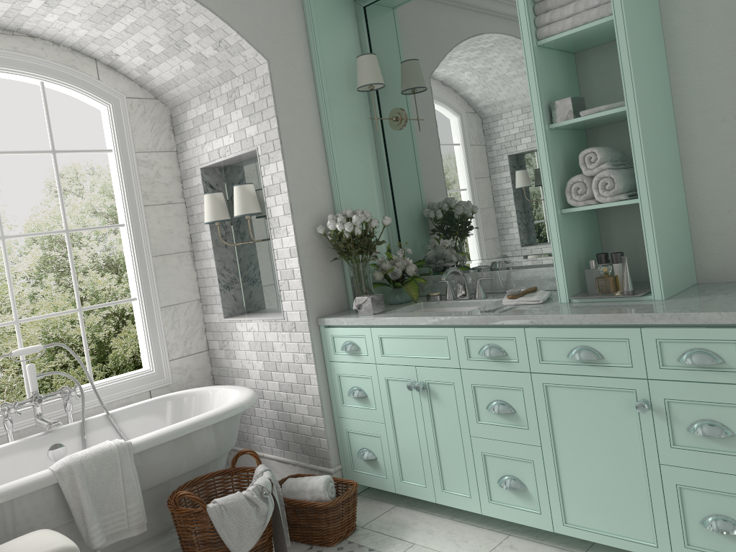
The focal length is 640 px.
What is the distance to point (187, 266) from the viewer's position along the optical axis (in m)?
4.72

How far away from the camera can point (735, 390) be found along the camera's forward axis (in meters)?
2.39

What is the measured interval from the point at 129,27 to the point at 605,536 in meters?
3.79

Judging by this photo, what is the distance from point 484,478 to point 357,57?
8.54 ft

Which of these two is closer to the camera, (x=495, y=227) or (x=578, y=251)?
(x=578, y=251)

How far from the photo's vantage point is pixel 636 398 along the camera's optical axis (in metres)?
2.65

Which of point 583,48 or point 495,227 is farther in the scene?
point 495,227

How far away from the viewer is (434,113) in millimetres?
4005

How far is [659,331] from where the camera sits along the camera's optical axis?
8.34 feet

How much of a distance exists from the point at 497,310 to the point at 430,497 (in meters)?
1.14

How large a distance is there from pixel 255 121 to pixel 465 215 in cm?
145

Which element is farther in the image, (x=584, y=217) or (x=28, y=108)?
(x=28, y=108)

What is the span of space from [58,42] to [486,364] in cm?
340

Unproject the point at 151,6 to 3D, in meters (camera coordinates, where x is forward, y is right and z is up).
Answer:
(3.60, -1.24, 1.55)

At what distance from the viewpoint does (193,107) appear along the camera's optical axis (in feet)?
14.6

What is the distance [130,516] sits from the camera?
124 inches

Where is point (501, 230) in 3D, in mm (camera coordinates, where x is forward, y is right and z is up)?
(3804, 796, 274)

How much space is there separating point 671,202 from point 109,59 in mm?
3606

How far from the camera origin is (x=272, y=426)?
14.4ft

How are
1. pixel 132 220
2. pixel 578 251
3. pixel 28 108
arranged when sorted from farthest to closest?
pixel 28 108
pixel 132 220
pixel 578 251

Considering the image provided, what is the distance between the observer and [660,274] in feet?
9.11

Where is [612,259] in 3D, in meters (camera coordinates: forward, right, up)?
(3.04, 1.16, 0.08)

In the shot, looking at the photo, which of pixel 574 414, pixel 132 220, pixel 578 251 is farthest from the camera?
pixel 132 220
